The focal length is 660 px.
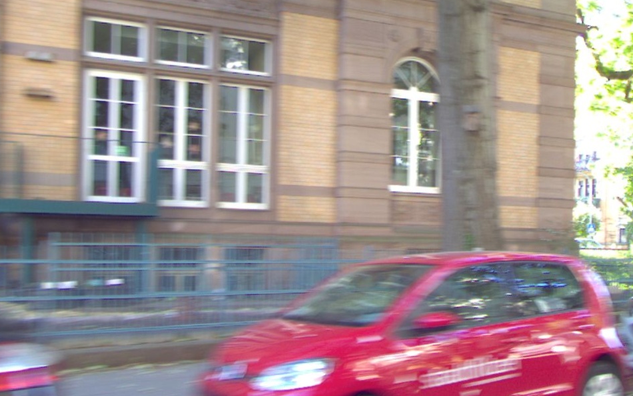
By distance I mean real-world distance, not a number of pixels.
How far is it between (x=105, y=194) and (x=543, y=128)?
34.6 feet

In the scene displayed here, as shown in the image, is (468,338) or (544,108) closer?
(468,338)

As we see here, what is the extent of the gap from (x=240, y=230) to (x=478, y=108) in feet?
18.1

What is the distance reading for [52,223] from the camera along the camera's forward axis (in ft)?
39.5

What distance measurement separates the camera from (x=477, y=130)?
1019cm

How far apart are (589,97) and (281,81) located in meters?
13.1

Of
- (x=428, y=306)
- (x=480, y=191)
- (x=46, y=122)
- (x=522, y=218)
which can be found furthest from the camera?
(x=522, y=218)

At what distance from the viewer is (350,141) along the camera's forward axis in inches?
557

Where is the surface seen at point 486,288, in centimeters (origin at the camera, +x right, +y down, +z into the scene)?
(134, 68, 512)

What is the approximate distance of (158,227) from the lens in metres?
12.9

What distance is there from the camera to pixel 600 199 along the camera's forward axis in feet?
186

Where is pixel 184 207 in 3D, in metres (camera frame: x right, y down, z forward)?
(-2.61, 0.17, 13.12)

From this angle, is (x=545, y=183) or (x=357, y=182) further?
(x=545, y=183)

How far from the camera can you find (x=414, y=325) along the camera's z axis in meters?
4.34

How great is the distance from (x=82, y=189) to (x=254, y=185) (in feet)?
12.3

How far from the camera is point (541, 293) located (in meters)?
5.36

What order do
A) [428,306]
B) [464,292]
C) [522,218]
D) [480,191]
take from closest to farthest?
1. [428,306]
2. [464,292]
3. [480,191]
4. [522,218]

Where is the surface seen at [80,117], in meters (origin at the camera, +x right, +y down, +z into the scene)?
(-4.50, -1.48, 12.67)

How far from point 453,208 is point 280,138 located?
4684 mm

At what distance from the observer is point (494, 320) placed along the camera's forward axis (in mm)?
4759

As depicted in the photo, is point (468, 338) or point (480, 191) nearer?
point (468, 338)

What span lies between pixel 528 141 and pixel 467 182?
6778 millimetres

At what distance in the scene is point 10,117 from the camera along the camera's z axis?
11886mm
